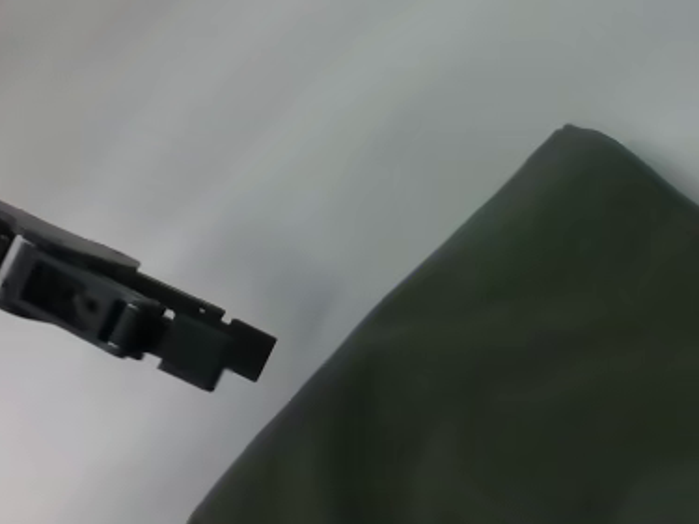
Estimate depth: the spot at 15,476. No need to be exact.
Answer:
544 mm
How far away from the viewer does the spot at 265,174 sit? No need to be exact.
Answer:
553 mm
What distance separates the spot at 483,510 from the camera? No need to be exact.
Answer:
396 mm
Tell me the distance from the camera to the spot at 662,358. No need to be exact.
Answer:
393 mm
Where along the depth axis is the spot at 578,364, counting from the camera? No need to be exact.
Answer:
409 mm
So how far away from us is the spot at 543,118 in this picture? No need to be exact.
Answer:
484 mm
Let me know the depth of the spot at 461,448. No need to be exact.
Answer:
414 mm
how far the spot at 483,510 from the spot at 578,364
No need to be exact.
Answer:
63 mm
